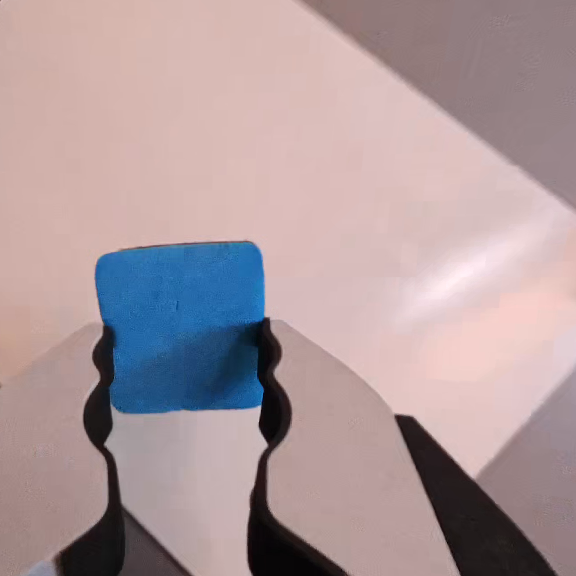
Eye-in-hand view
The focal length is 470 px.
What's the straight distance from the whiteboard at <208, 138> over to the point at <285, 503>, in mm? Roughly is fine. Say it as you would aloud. One hundred ninety-seven millimetres.
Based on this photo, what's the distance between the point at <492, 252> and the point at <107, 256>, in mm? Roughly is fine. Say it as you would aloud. One hundred seventy-six millimetres.
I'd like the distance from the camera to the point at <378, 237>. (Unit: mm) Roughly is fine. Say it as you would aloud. Two hundred thirty-three millimetres.
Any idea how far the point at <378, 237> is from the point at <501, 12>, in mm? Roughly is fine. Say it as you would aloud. One hundred twenty-one millimetres.
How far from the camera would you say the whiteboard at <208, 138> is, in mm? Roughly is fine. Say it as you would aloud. Two hundred thirty-four millimetres.
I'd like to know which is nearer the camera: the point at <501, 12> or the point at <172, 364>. The point at <172, 364>.
